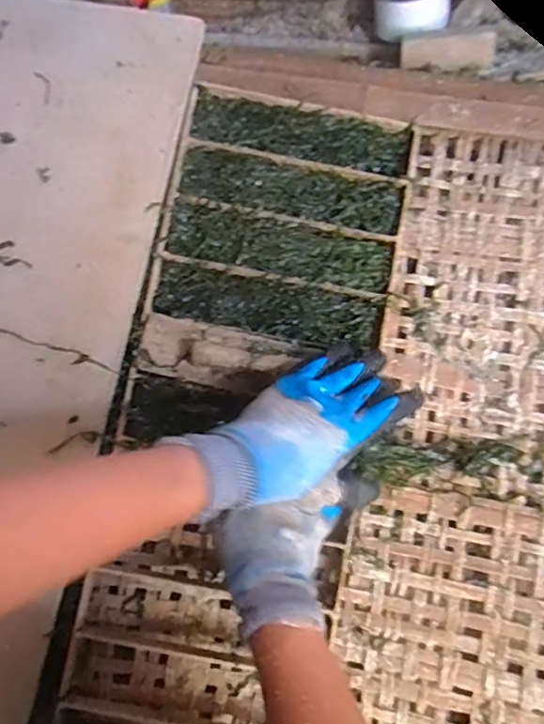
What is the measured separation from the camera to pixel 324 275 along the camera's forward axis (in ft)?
1.732

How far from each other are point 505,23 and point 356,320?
1.377 feet

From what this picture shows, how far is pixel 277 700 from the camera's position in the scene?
35.3 cm

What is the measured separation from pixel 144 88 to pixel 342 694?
558 mm

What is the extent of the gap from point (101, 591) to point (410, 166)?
51.0 cm

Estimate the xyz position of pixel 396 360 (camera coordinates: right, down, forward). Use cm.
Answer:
(12.3, -0.2, 53.5)

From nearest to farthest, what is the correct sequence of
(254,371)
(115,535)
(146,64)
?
(115,535)
(254,371)
(146,64)

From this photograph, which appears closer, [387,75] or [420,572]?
[420,572]

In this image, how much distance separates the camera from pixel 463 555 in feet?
1.645

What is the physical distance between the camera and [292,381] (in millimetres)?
437

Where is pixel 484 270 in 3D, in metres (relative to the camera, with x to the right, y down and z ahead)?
(0.212, -0.091, 0.541)

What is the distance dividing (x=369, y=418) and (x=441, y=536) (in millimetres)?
167

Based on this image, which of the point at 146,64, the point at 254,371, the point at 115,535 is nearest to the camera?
the point at 115,535

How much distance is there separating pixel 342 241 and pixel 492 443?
24.3 cm

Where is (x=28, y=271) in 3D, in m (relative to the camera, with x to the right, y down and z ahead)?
(-0.237, -0.088, 0.526)

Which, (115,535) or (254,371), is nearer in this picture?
(115,535)

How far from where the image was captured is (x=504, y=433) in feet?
1.700

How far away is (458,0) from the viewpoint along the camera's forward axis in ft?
2.054

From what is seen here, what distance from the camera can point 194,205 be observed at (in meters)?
0.531

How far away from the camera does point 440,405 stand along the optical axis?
532 millimetres

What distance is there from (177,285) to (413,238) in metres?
0.244

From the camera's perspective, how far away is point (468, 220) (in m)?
0.547
